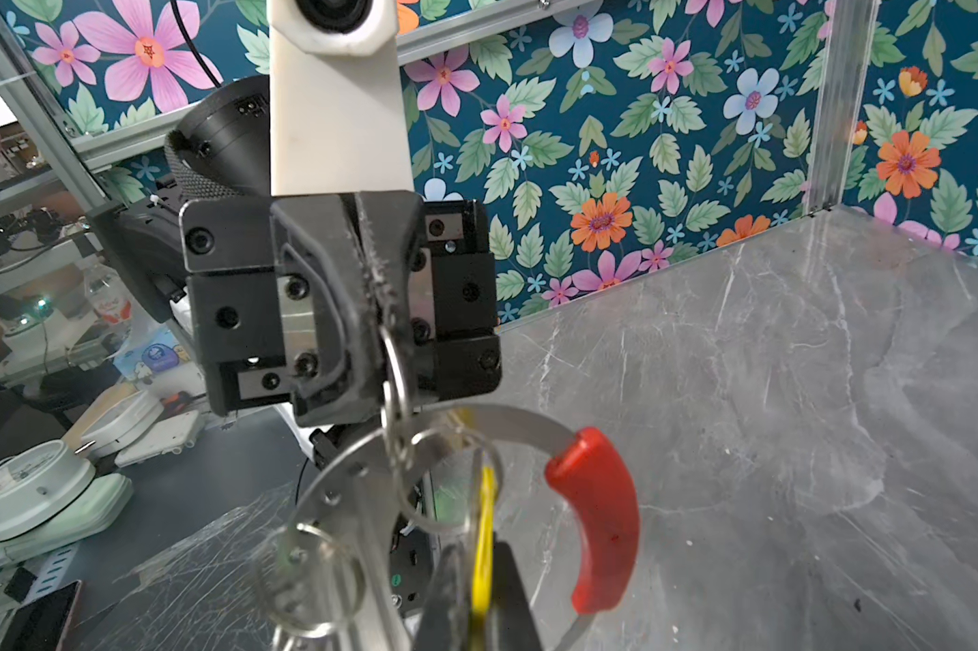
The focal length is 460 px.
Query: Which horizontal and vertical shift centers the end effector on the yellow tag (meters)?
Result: right by 0.003; up by 0.013
